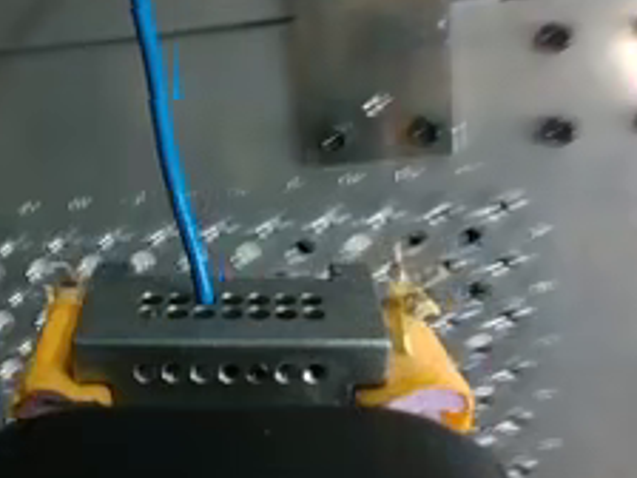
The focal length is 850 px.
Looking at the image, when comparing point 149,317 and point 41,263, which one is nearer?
point 149,317

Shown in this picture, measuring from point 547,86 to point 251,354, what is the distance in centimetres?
21.0

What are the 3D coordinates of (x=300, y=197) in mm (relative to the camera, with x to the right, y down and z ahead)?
(-7, -15, 307)

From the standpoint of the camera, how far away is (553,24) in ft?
0.954

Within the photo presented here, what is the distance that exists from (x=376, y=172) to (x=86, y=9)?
0.117 m

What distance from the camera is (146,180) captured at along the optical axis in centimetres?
30.8

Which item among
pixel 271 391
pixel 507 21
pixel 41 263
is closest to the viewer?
pixel 271 391

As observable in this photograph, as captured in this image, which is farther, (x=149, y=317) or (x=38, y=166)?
(x=38, y=166)

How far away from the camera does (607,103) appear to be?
296 millimetres

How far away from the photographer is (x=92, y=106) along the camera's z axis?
0.994 ft

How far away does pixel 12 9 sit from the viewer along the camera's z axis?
0.973 ft

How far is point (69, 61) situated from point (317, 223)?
10.6cm

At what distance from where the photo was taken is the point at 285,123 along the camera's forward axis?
30.1 cm

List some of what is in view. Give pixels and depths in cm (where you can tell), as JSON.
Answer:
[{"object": "blue cable", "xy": [163, 103]}, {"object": "rigid connector", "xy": [223, 362], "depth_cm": 11.6}]

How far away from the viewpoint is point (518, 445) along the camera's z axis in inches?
12.72

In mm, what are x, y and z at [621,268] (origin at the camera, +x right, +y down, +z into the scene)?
(104, 11, 307)

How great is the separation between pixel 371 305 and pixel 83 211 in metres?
0.211

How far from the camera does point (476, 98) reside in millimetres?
297
